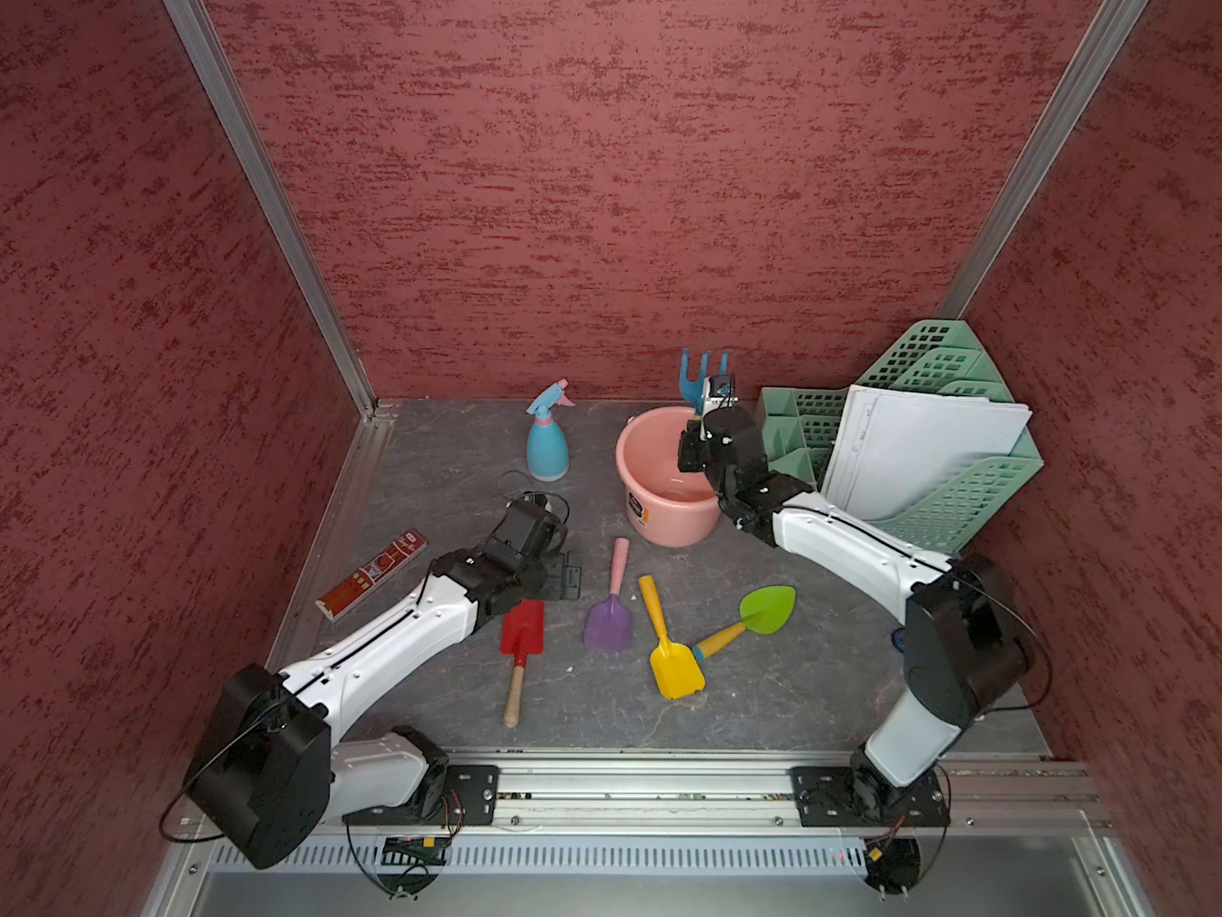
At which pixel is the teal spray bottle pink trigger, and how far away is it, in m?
(548, 449), 1.068 m
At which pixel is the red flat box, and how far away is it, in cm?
(336, 603), 91.9 cm
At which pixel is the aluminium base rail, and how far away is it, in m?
(498, 834), 0.733 m
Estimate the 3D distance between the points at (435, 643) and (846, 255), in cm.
92.3
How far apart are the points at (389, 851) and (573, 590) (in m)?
0.418
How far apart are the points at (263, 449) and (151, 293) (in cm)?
29.3
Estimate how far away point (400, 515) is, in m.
1.047
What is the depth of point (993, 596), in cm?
48.0
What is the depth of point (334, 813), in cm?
51.7
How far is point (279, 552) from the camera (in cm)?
94.9
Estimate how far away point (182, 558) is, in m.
0.731
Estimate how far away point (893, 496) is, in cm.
94.2
